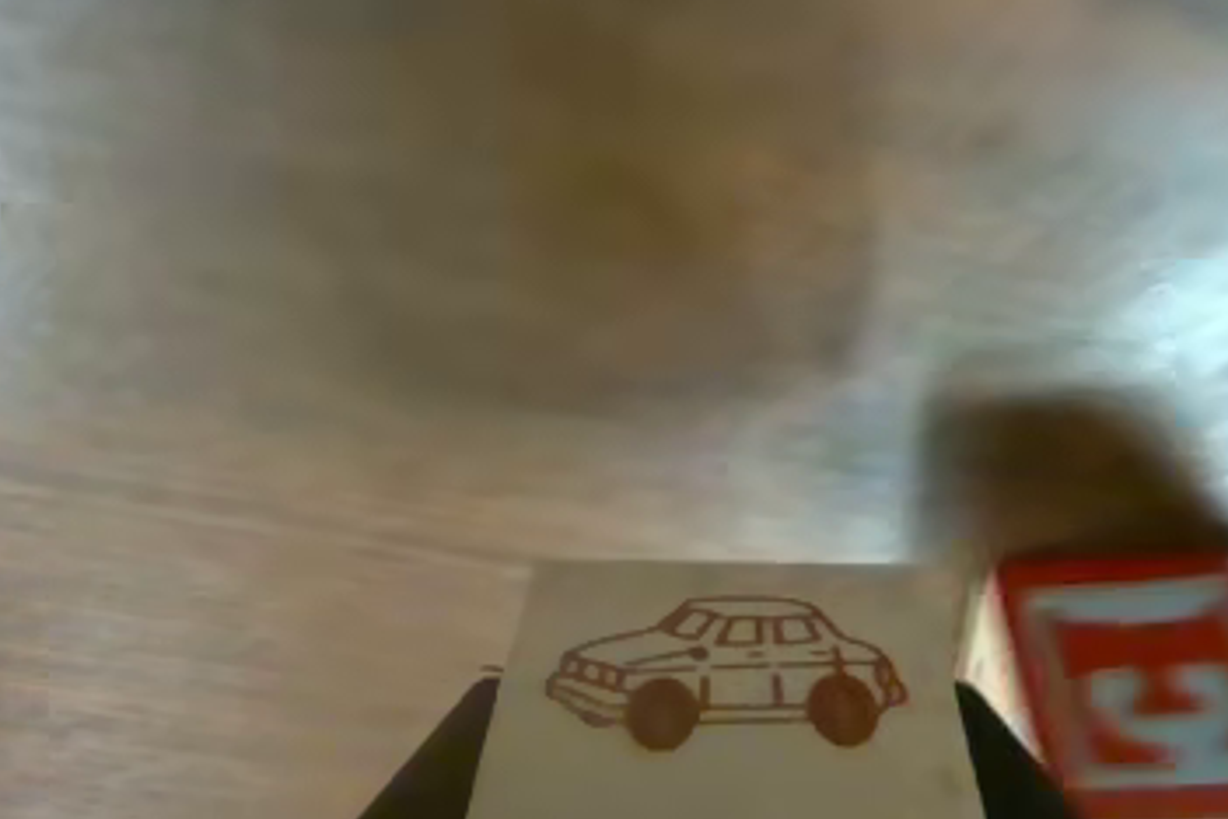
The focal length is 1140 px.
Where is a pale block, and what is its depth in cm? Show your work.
Position in the image: (722, 799)
Edges: (484, 761), (967, 761)
Apparent span = 967 - 484 = 483 px
Actual span ≈ 3.2 cm
Distance = focal length × actual span / apparent span = 1140 × 3.2 / 483 = 7.6 cm
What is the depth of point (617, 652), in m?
0.083
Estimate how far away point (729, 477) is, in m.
0.114
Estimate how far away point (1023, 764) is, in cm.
7.7
